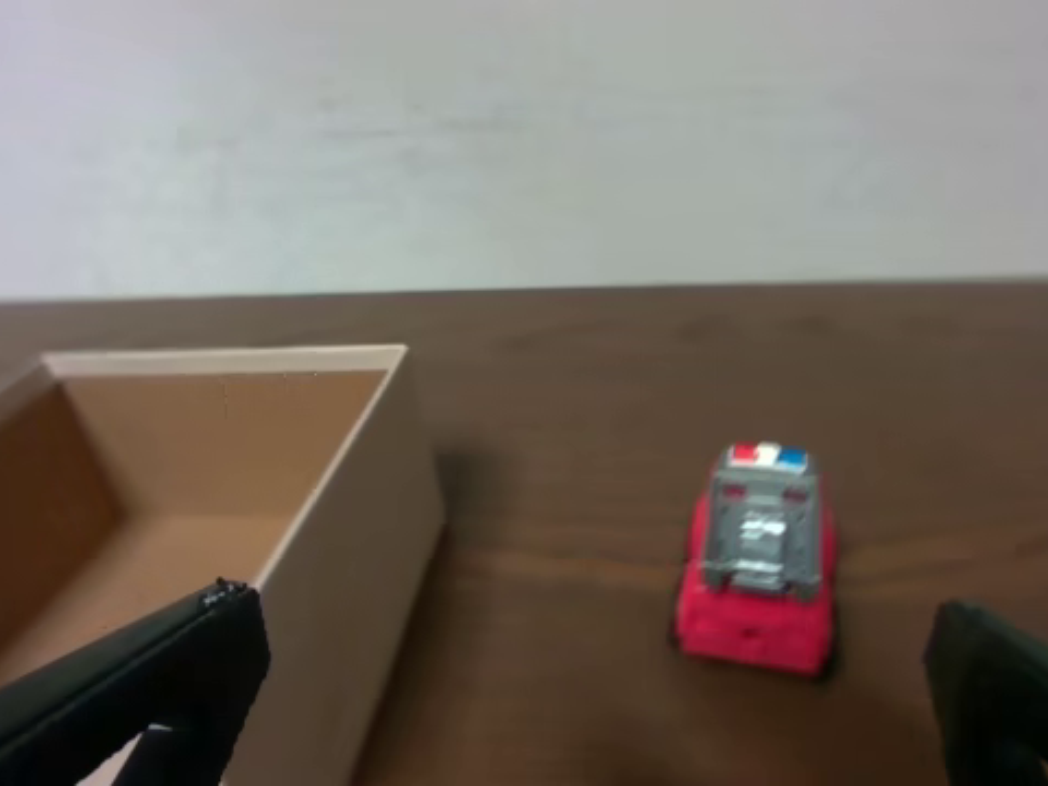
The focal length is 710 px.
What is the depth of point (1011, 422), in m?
0.41
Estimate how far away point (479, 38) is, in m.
0.53
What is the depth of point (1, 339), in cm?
61.1
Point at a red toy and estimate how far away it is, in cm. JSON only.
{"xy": [754, 614], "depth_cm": 24.2}
